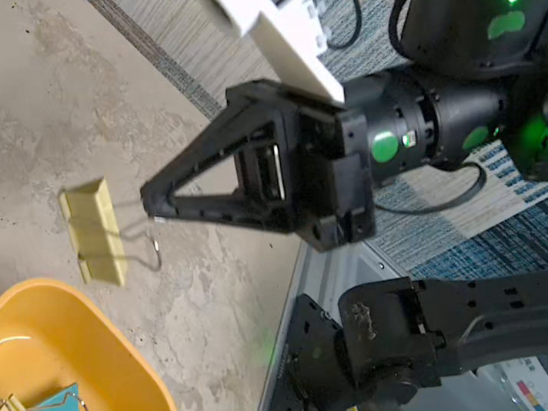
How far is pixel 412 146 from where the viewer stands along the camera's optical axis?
29.9 cm

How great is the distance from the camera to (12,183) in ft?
1.44

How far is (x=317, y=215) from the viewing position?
28.9cm

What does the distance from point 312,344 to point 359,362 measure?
0.247 ft

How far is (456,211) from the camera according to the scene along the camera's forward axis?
77.6 centimetres

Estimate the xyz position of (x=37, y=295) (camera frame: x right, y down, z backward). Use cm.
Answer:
(-17.2, 6.4, -35.7)

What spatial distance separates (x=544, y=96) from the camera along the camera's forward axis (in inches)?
12.40

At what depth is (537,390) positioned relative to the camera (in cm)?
85.0

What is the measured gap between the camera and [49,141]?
1.625 ft

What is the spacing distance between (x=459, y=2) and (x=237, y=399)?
37.7cm

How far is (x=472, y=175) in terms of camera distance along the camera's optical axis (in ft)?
2.46

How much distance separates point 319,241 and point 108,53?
0.47m

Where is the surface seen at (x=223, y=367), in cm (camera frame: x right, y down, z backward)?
(-5.4, 14.4, -52.4)

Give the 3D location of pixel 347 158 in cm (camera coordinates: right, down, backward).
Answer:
(3.2, -2.3, -27.5)

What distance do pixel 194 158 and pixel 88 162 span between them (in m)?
0.29

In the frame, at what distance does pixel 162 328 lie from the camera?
1.612ft
